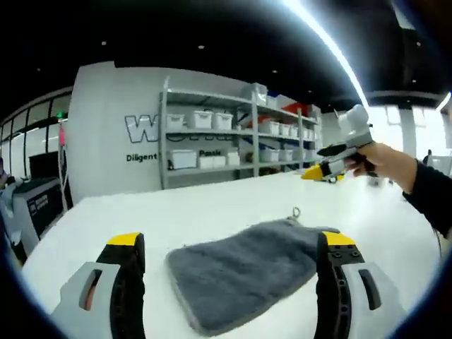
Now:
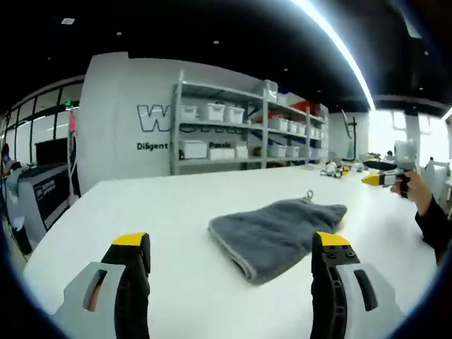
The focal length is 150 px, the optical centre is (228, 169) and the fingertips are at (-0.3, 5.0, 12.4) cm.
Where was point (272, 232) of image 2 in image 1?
[236, 273]
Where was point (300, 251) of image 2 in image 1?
[267, 301]
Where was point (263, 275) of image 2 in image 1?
[212, 329]
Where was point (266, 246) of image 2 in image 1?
[225, 291]
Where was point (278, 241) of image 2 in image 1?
[241, 286]
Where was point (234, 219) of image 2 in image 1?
[194, 252]
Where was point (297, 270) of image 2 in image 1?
[261, 319]
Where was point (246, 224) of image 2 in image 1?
[207, 260]
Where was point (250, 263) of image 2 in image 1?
[195, 315]
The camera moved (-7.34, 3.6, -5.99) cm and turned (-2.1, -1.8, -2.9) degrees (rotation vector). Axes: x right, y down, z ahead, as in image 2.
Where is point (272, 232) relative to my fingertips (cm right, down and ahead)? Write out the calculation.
Match in image 1: (236, 273)
Lens distortion: too large to triangulate
Estimated depth ≈ 26.0 cm
Right of the camera ≈ 8.5 cm
Down from the camera ≈ 12.0 cm
Offset = (right, down, depth) − fingertips = (8.5, 12.0, 26.0) − (-0.3, 5.0, 12.4) = (8.8, 7.0, 13.6) cm
Would closing now pinch that exact spot? no
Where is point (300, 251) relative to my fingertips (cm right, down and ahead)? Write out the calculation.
Match in image 1: (267, 301)
Lens distortion: too large to triangulate
Estimated depth ≈ 19.8 cm
Right of the camera ≈ 11.9 cm
Down from the camera ≈ 13.6 cm
Offset = (right, down, depth) − fingertips = (11.9, 13.6, 19.8) − (-0.3, 5.0, 12.4) = (12.2, 8.6, 7.4) cm
Would closing now pinch that exact spot? no
